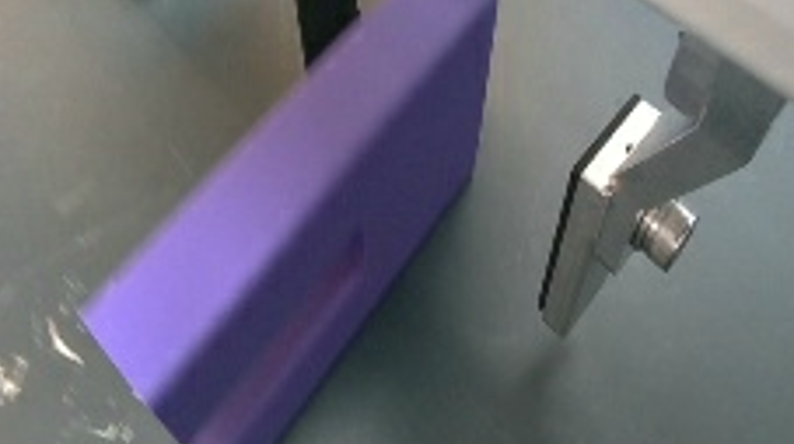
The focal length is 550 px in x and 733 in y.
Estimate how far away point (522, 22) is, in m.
0.198
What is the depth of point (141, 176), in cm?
16.8
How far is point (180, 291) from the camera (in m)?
0.094
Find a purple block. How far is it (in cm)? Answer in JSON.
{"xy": [239, 309], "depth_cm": 9.6}
